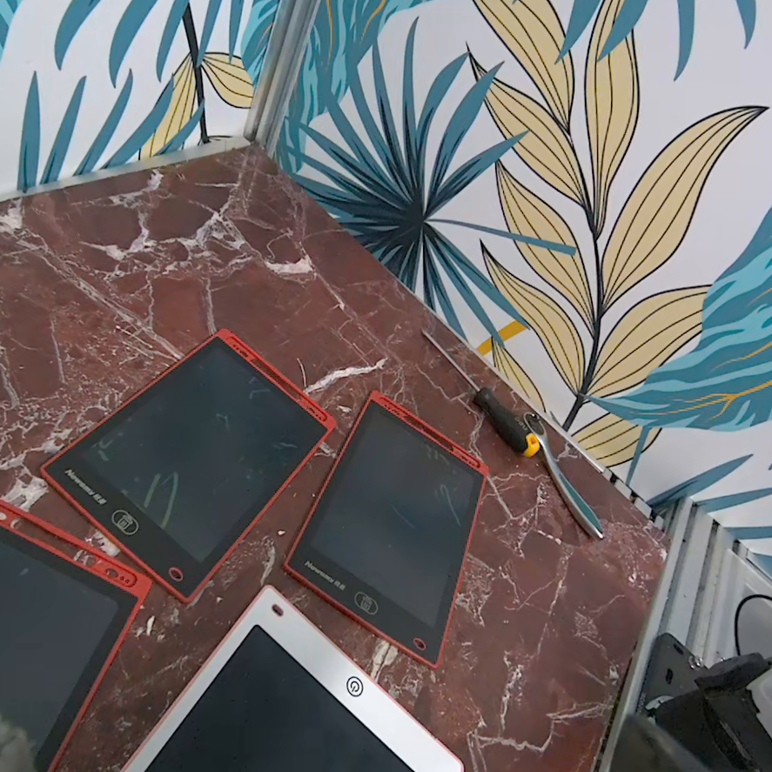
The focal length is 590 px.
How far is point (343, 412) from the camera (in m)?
0.582
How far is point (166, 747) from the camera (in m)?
0.359
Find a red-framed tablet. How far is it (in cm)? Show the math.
Position in the image: (191, 459)
Endpoints: (127, 399), (261, 514)
Apparent span = √((261 - 127)² + (514 - 399)²) = 177 px
Physical span ≈ 14.5 cm
Distance = focal length × physical span / apparent span = 590 × 14.5 / 177 = 48.3 cm
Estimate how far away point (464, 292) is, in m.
0.782
